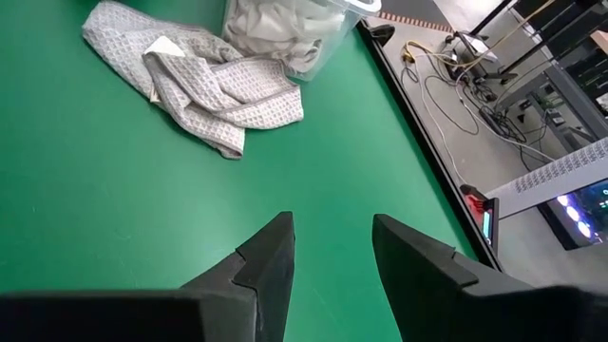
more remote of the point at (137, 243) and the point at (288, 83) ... The point at (288, 83).
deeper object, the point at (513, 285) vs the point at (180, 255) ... The point at (180, 255).
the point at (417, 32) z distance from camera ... 120 inches.
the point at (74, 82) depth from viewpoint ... 12 inches.
